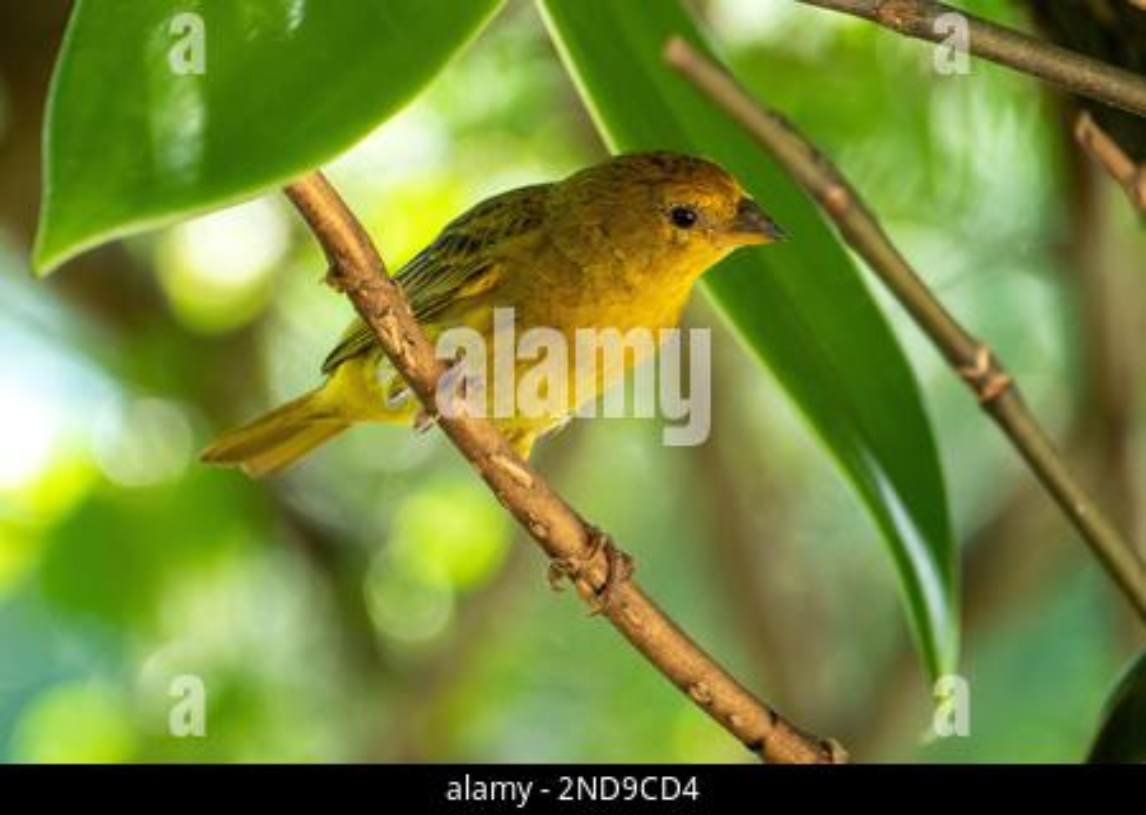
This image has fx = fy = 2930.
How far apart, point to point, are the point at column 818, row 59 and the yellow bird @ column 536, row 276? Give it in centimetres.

17.5 cm.

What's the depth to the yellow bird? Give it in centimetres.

60.4 cm.

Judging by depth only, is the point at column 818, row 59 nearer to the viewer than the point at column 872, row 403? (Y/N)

N.

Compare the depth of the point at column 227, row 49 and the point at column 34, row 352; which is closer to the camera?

The point at column 227, row 49.

